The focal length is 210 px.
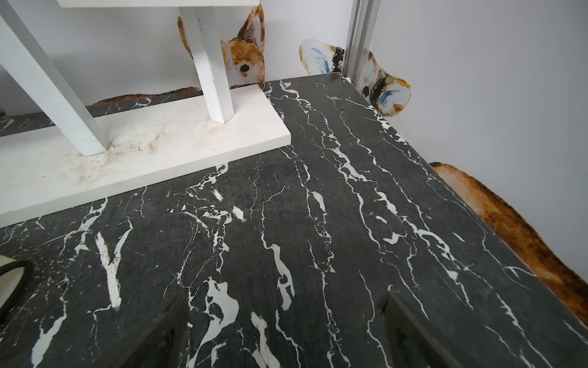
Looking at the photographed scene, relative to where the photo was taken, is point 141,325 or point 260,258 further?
point 260,258

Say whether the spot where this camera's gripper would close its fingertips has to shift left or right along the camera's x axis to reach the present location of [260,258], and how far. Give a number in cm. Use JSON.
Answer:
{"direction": "left", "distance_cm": 2.3}

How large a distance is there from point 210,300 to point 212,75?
0.742 ft

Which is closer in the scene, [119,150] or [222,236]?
[222,236]

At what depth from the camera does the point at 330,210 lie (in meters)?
0.21

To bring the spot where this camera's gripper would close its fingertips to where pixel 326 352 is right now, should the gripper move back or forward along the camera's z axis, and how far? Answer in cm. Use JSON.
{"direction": "forward", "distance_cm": 4.7}

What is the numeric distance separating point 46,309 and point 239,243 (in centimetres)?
15.2

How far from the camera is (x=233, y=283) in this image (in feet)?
0.56

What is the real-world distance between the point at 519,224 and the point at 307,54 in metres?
0.40

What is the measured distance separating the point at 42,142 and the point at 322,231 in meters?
0.38

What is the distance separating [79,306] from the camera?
16.1cm

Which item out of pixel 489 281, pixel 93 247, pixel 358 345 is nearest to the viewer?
pixel 358 345

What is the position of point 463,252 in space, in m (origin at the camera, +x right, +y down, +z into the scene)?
(0.160, 0.055, 0.185)

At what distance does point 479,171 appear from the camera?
0.25 m

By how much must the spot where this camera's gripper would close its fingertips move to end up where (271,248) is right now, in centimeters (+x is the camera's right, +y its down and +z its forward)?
(-1.3, 0.2, 9.4)

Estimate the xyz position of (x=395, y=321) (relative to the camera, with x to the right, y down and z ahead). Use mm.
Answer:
(42, 48, 78)

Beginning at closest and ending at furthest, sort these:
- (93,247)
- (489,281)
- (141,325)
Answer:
(141,325) → (489,281) → (93,247)

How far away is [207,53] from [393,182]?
9.94 inches

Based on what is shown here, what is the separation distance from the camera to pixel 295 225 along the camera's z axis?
0.667 feet

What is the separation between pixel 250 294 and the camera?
0.17m

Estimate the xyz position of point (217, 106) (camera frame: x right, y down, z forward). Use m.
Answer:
(-0.090, -0.100, 0.275)

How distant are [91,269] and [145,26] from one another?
360 millimetres

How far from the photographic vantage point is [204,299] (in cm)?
16.4

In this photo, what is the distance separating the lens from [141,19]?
33.5cm

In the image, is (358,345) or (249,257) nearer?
(358,345)

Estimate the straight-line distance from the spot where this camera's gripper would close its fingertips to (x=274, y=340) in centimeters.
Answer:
7.3

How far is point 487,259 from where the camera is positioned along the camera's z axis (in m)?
0.18
